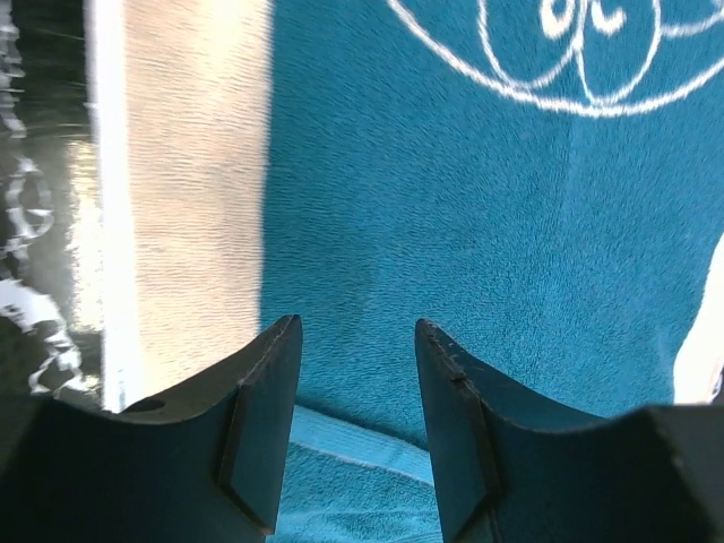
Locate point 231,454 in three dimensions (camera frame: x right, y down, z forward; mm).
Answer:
(-23, 31, 76)

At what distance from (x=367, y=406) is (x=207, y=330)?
80 millimetres

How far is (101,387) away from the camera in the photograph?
176 millimetres

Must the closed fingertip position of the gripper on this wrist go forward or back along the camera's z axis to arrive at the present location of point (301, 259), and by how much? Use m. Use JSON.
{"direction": "forward", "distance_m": 0.028}

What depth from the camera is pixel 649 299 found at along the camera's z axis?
0.802ft

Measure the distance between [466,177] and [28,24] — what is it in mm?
163

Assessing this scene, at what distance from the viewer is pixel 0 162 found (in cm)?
14.5

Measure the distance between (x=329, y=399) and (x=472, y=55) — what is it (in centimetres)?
15.8

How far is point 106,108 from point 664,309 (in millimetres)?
289

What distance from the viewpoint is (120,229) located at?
16.0 centimetres

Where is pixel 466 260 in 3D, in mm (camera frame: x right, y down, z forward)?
(47, -7, 202)

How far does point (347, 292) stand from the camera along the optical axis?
0.186 meters

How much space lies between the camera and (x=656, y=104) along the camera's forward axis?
0.688ft

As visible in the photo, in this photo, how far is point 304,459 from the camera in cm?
19.5

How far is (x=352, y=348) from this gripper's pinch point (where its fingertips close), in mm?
47

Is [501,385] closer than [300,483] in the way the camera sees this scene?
Yes

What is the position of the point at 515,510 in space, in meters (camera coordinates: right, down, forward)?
(0.021, 0.033, 0.061)

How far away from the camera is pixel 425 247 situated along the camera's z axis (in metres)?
0.194

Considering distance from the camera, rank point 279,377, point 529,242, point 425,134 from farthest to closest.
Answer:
point 529,242
point 425,134
point 279,377

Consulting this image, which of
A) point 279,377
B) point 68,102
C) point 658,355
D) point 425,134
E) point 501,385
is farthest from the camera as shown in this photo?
point 658,355

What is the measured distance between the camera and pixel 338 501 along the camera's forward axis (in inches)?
8.18

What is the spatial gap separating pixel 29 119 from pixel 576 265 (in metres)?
0.234

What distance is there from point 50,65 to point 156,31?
0.116 feet

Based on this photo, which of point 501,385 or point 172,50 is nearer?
point 501,385

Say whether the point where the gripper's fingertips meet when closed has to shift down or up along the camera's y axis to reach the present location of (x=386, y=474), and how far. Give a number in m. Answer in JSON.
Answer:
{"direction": "down", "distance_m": 0.076}

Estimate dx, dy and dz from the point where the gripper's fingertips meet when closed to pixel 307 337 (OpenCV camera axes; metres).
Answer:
(-0.022, 0.007, 0.037)

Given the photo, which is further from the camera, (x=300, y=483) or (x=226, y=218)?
(x=300, y=483)
